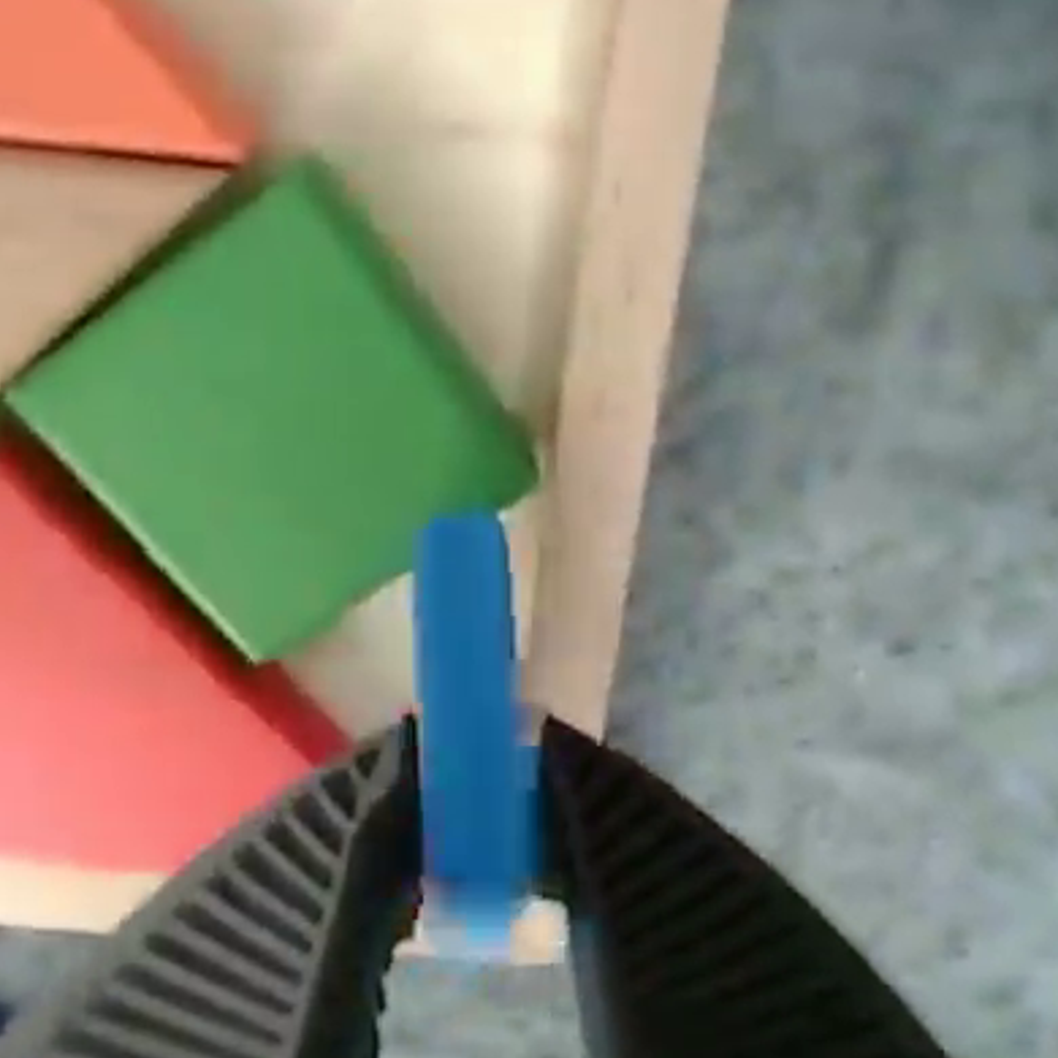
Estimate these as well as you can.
Prompt: If I drew a straight line from the green square at (269, 413) to the wooden tray at (622, 373), how long would it be?
Options: 5.8 cm | 3.2 cm
Response: 3.2 cm

Prompt: How wide must the gripper open to fit around the green square?
Options: 3.4 cm | 14.1 cm | 6.9 cm
Response: 3.4 cm

Prompt: camera to the green square distance pls
Options: 10.9 cm | 19.4 cm | 6.1 cm | 3.4 cm
Response: 10.9 cm

Prompt: Say the depth of the wooden tray.
Options: 18.3 cm | 6.7 cm | 11.1 cm
Response: 11.1 cm

